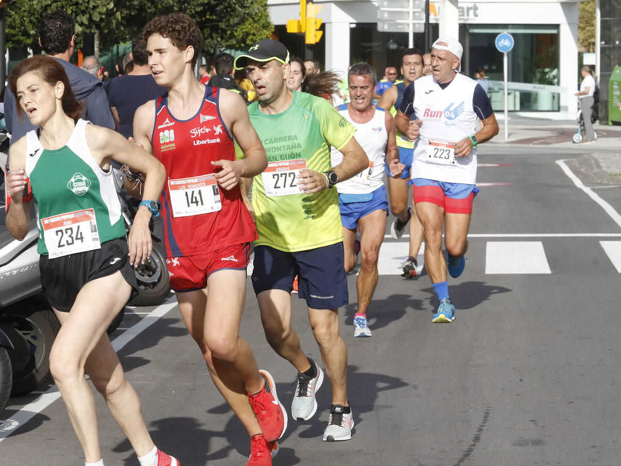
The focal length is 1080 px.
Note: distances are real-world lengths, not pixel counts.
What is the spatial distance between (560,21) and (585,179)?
27765mm

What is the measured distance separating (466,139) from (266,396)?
393 cm

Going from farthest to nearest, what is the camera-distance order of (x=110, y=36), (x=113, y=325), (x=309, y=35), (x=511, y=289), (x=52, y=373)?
(x=110, y=36) > (x=309, y=35) > (x=511, y=289) > (x=113, y=325) > (x=52, y=373)

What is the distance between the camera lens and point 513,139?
3317cm

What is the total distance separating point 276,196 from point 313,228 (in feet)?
0.83

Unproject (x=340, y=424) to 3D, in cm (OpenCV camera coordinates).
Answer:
(15, 96, 540)

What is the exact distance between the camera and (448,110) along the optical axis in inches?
336

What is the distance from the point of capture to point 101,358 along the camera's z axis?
4.61 metres

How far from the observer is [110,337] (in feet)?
26.2

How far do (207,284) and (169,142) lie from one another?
0.67m

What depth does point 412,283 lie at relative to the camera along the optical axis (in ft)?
33.7

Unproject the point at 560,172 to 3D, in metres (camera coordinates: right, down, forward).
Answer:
(5.01, -1.21, 21.56)

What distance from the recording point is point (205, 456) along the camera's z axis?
519 centimetres

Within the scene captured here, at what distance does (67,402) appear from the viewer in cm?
435

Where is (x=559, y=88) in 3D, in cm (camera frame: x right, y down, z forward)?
(1050, -610, 4528)

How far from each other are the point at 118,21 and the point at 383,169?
15015 millimetres

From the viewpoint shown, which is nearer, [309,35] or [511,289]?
[511,289]

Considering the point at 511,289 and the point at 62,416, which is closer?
the point at 62,416

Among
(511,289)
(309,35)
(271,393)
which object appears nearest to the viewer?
(271,393)

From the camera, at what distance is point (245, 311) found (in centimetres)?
906

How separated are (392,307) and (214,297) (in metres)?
4.45

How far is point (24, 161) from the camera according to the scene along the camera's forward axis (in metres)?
4.55

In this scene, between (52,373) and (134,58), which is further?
(134,58)
